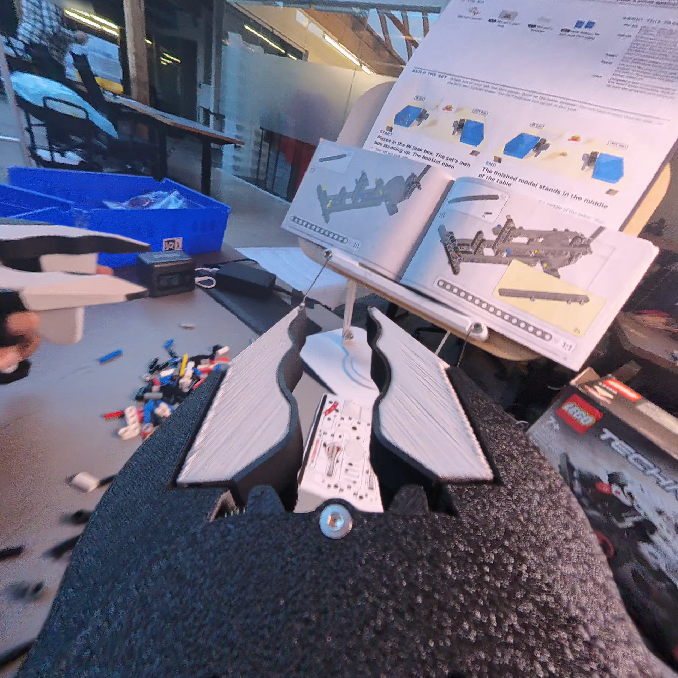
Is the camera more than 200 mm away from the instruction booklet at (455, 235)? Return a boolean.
true
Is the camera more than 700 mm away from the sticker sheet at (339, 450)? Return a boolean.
false
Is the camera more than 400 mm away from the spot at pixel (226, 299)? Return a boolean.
true
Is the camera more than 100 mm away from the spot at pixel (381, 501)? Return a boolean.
true
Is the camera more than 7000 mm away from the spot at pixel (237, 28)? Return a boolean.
false
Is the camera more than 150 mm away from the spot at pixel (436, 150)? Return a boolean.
true
